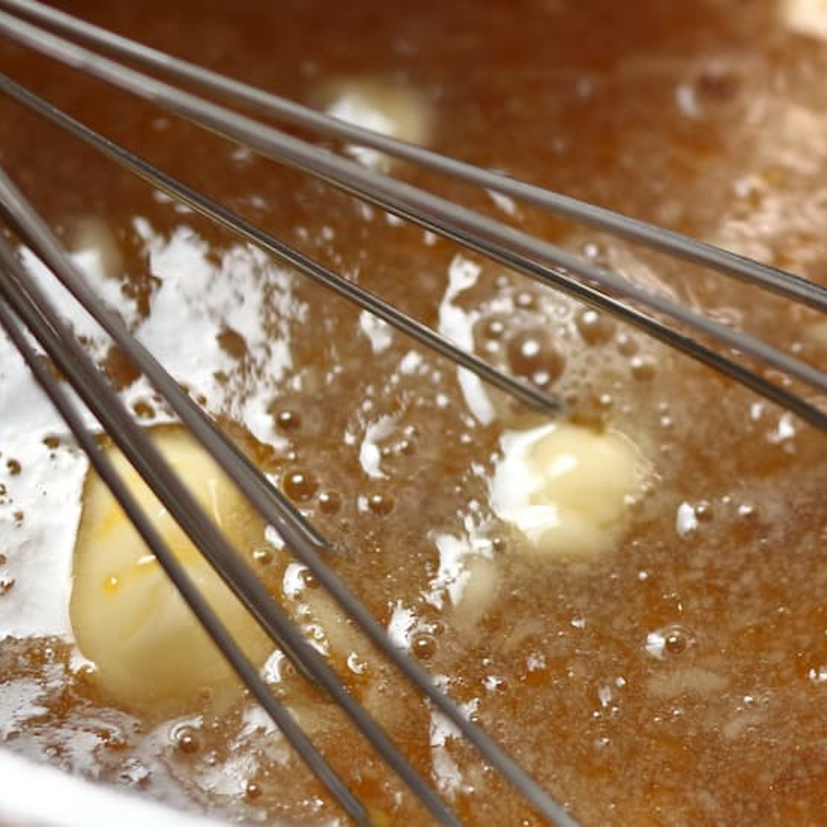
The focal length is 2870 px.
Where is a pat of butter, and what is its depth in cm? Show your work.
Pixel: (145, 594)
Edges: (149, 710), (170, 427)
Apparent span = √((170 − 149)² + (710 − 427)²) = 284 px
True span ≈ 2.5 cm
Depth = focal length × true span / apparent span = 2870 × 2.5 / 284 = 25.3 cm
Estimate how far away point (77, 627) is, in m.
0.254
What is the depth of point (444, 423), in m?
0.273
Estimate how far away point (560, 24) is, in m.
0.314
